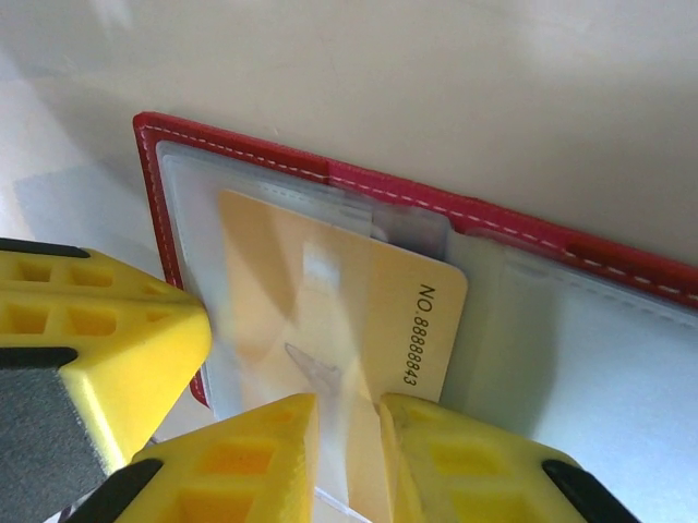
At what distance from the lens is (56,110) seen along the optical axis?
0.451ft

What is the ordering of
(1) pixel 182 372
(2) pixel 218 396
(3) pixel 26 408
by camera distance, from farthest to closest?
(2) pixel 218 396 > (1) pixel 182 372 > (3) pixel 26 408

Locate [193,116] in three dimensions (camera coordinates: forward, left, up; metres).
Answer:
(0.099, 0.035, 0.034)

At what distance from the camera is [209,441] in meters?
0.07

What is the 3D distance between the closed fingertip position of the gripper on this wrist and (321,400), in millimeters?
15

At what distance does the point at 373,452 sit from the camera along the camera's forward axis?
10.3 cm

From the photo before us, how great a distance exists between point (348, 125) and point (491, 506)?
6.3cm

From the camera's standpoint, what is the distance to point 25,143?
0.16m

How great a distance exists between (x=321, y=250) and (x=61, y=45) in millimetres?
100

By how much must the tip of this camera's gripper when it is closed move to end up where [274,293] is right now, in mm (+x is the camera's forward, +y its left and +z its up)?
(7, 18, 26)

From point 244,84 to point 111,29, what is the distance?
0.04m

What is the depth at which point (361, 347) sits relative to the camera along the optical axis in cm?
9.1

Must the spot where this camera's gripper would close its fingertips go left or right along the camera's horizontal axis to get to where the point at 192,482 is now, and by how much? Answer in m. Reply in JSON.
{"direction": "left", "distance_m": 0.022}

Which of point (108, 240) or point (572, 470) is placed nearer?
point (572, 470)

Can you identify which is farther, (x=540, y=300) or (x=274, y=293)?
(x=274, y=293)

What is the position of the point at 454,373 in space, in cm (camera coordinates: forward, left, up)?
(8.0, -2.0, -2.1)

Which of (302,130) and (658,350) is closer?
(658,350)

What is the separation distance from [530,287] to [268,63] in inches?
2.41

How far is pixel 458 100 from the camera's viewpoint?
0.06 meters

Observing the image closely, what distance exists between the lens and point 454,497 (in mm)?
57

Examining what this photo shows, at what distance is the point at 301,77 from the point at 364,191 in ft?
0.08

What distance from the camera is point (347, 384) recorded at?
0.10m

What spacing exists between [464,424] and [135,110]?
108 millimetres

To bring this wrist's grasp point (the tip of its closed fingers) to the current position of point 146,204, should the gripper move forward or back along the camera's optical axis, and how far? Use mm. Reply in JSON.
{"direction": "forward", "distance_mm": 35}

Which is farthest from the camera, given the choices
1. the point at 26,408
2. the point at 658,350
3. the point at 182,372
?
the point at 182,372

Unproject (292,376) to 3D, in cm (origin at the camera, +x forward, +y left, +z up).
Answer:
(11.0, 1.4, -2.9)

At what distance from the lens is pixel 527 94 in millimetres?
57
